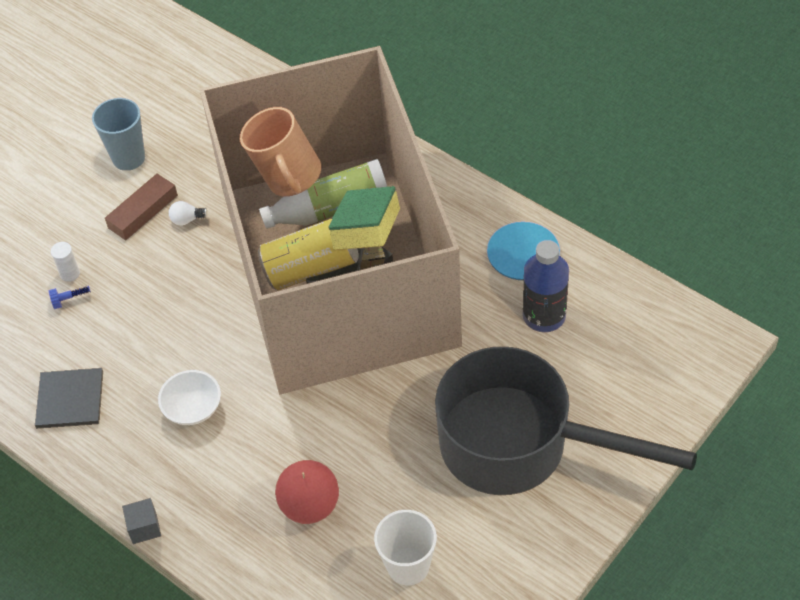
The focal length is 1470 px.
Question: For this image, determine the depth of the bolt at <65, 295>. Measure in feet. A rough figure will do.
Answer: The distance between the lens and the bolt at <65, 295> is 7 ft.

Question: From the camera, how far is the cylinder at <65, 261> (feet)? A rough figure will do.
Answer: From where the picture was taken, the cylinder at <65, 261> is about 7 ft away.

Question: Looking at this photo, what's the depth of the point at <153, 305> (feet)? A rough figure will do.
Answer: Looking through the camera, the point at <153, 305> is about 7 ft away.

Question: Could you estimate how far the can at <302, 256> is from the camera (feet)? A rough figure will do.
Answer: The can at <302, 256> appears at a camera distance of 6 ft.

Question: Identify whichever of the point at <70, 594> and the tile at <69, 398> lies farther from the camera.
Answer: Comparing how far the point at <70, 594> and the tile at <69, 398> are from the camera, the farther is the point at <70, 594>.

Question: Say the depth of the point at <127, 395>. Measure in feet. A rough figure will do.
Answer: The point at <127, 395> sits 7 ft from the camera.

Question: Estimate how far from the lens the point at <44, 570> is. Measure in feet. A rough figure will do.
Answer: The depth of the point at <44, 570> is 9 ft.

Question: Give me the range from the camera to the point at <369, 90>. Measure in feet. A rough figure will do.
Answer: Along the camera's viewing axis, the point at <369, 90> is 7 ft out.

